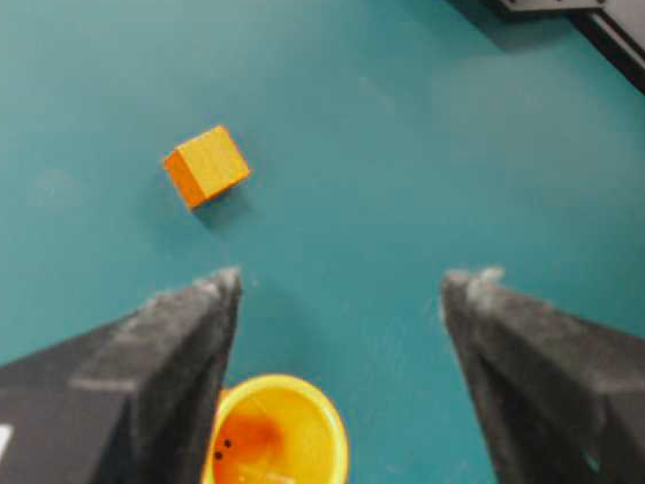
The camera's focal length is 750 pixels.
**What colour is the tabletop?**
Teal

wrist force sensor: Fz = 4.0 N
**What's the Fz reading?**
4.0 N

**What is the depth value of the cup at [277, 444] in centimetres? Return JSON.**
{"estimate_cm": 32.1}

**what is distance of the spot at pixel [197, 20] to the camera
In centimetres, please. Return JSON.**
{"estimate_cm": 35.4}

**distance the cup at [277, 444] and the spot at pixel [197, 235]
In centimetres, please. Return JSON.**
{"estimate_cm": 9.8}

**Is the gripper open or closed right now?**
The gripper is open.

**how far away is the spot at pixel [524, 9] from the camera in this shot
In centimetres, please. Return JSON.**
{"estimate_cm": 37.8}

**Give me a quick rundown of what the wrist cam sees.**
Two dark gripper fingers come in from the lower left and lower right over a teal work surface. A small block sits in the upper left, and a round, open container is at the bottom edge near the left finger. Part of a dark object with a black strip shows in the top right corner.

